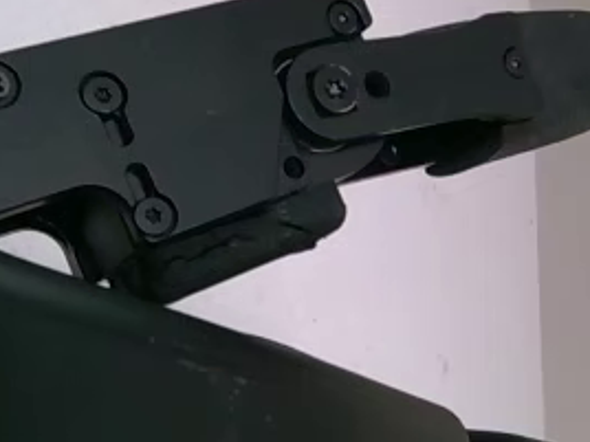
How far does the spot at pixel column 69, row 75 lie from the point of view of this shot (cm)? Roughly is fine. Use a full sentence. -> Measured from the camera, the spot at pixel column 69, row 75 is 8 cm away.
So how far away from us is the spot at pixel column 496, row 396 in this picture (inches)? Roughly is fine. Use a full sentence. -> Relative to the camera, the spot at pixel column 496, row 396 sits at a depth of 24 in.
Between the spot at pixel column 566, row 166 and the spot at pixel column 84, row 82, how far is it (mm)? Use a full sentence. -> From the spot at pixel column 84, row 82 to the spot at pixel column 566, row 166 it is 727 mm.
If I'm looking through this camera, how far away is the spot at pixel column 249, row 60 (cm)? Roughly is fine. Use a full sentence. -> The distance from the camera to the spot at pixel column 249, row 60 is 9 cm.
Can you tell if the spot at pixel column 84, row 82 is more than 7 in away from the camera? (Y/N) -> N
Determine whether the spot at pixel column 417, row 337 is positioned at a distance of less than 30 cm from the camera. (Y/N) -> N
